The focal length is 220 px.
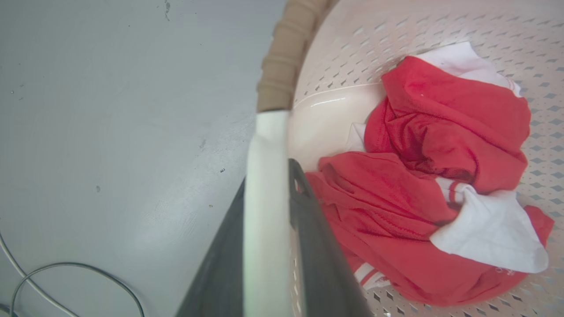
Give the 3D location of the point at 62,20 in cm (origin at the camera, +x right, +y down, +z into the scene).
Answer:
(-48.1, -28.9, 43.9)

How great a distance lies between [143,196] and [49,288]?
0.669ft

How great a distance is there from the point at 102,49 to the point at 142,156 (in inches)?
9.70

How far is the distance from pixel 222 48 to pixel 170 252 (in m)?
0.405

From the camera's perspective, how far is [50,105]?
1.471ft

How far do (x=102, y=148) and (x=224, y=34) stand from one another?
36.5cm

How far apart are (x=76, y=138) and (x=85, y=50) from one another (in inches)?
7.60

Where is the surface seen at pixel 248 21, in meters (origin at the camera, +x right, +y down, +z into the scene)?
(-0.072, -0.281, 0.462)

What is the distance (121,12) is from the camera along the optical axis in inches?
17.53

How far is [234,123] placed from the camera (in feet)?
1.552

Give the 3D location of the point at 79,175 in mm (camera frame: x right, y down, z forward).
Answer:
(-443, 52, 453)

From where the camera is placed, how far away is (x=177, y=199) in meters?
0.464

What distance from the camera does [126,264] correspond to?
1.057 feet

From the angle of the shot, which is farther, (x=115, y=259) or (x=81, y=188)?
(x=81, y=188)

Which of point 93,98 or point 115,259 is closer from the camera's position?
point 115,259

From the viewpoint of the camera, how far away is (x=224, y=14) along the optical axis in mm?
458

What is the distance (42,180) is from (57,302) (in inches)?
11.14

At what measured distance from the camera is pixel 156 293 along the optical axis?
31.1 centimetres

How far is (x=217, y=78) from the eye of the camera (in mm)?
466

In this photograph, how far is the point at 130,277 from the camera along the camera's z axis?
317 mm
